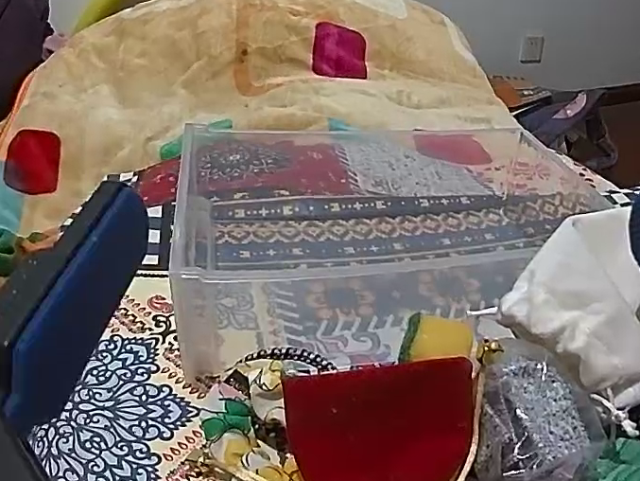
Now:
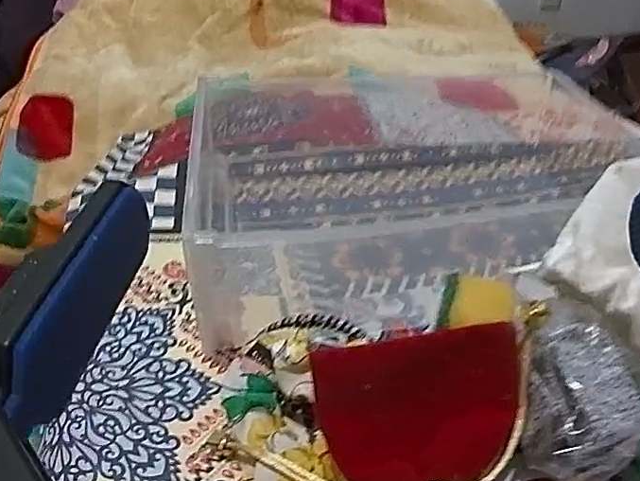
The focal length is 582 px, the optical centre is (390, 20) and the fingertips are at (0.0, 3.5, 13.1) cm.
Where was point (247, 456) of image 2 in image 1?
[223, 473]
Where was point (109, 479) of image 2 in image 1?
out of view
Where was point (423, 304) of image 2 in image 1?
[390, 342]
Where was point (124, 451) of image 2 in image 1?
[108, 465]
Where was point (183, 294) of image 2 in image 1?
[166, 326]
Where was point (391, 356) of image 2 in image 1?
[358, 384]
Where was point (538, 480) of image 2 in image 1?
out of view
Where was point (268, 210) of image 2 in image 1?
[248, 252]
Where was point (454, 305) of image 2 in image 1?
[415, 341]
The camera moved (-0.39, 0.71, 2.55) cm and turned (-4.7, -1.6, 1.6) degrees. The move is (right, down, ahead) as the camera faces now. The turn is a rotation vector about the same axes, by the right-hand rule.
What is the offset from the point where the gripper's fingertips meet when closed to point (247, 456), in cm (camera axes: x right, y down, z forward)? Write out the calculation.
Match in image 1: (223, 473)
Lens distortion: too large to triangulate
Estimated depth ≈ 18.3 cm
Right of the camera ≈ -5.9 cm
Down from the camera ≈ 17.8 cm
From the fingertips = (right, down, depth) - fingertips = (-5.9, 17.8, 18.3) - (0.0, 3.5, 13.1) = (-5.9, 14.3, 5.2) cm
Would closing now pinch that exact spot? no
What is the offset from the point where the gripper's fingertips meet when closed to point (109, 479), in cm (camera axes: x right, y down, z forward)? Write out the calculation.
Match in image 1: out of view, so can't triangulate
Estimated depth ≈ 15.7 cm
Right of the camera ≈ -11.2 cm
Down from the camera ≈ 18.3 cm
From the fingertips = (right, down, depth) - fingertips = (-11.2, 18.3, 15.7) - (0.0, 3.5, 13.1) = (-11.2, 14.8, 2.6) cm
Would closing now pinch that exact spot? no
